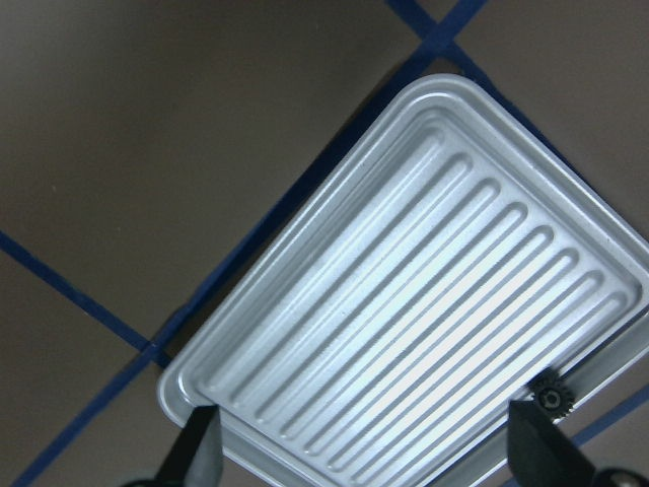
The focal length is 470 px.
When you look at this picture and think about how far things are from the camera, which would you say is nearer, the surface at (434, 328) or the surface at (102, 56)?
The surface at (102, 56)
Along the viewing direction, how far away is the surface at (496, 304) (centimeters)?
26.9 cm
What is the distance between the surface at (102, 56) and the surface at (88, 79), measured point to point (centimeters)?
1.4 cm
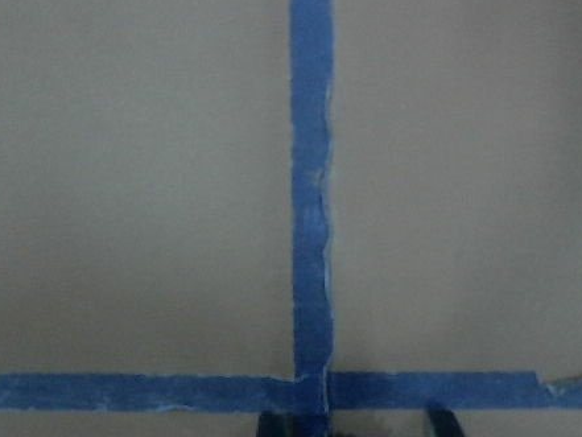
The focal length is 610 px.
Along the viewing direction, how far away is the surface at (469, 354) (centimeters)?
14.9 cm
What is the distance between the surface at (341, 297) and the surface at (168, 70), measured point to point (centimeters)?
6.8 cm
